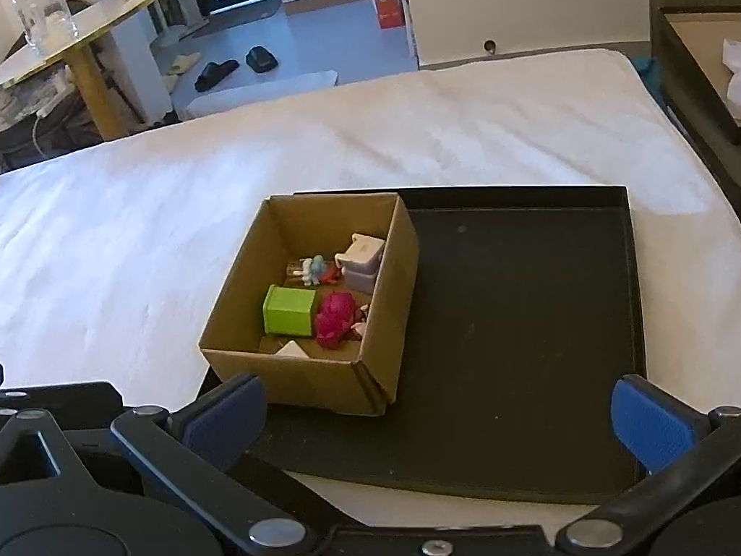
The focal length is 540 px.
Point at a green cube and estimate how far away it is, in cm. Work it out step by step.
Pixel: (287, 311)
Endpoints: (287, 335), (290, 288)
Apparent span = √((290 − 287)² + (335 − 288)²) = 47 px
True span ≈ 4.5 cm
Distance from the camera = focal length × true span / apparent span = 540 × 4.5 / 47 = 51.7 cm
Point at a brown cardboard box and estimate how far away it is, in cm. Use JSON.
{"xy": [351, 379], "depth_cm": 38.9}
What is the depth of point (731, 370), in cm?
41.0
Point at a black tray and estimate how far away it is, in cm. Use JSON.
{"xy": [524, 330], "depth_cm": 48.6}
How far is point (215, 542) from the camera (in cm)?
5.2
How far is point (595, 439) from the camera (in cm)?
39.6
